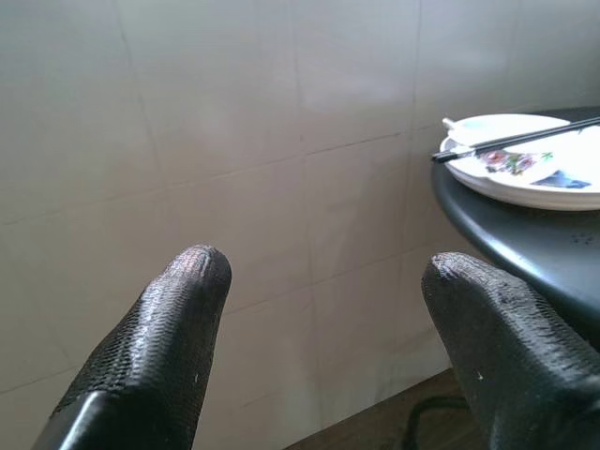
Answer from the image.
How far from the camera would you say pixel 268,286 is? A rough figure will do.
0.63 m, roughly.
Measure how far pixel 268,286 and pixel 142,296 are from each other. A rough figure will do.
Estimated: 0.56 m.
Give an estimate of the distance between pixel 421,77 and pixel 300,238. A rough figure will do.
Just about 0.31 m.
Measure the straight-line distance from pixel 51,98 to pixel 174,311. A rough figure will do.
roughly 0.42 m
